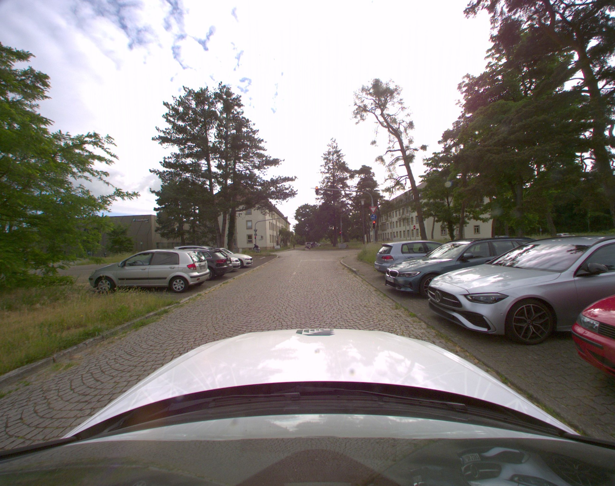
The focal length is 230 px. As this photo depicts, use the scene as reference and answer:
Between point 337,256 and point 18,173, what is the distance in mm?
21296

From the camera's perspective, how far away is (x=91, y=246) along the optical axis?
847 centimetres

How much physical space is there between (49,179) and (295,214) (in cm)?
5747

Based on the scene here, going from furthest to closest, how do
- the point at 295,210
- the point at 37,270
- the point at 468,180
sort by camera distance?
the point at 295,210, the point at 468,180, the point at 37,270

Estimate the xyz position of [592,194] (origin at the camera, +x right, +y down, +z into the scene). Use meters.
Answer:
(11.17, -1.83, 9.15)

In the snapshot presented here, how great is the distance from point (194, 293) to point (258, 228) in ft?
164

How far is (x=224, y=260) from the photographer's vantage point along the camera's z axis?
1096cm

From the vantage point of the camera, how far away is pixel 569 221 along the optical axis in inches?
3029

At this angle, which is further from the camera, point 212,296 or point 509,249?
point 212,296

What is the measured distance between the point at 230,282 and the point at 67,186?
8.19 m

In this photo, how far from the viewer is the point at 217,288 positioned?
9028mm

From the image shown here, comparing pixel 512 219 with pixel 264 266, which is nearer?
pixel 264 266

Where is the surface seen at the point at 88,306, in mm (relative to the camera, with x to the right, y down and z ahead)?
(-5027, 1436, 5176)

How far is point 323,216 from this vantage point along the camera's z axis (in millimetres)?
50045

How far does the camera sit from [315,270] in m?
12.9

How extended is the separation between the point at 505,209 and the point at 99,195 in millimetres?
30843

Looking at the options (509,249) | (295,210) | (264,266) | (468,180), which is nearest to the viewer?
(509,249)

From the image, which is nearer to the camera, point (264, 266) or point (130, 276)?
point (130, 276)

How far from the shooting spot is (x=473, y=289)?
3.60 meters

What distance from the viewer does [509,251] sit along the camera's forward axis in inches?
192

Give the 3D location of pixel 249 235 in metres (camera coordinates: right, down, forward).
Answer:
(-16.16, -1.45, 60.03)

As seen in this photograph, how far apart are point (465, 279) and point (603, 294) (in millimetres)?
1504

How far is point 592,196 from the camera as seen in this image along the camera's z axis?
9169mm
